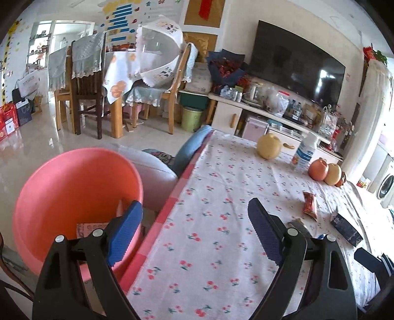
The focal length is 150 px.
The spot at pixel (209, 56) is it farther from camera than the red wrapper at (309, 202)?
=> Yes
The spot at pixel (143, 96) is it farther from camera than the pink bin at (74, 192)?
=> Yes
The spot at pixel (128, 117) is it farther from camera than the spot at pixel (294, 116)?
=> Yes
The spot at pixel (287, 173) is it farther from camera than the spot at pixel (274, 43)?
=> No
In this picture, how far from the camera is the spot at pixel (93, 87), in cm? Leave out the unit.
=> 93.1
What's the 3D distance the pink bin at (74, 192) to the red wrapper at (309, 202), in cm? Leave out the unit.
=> 49.3
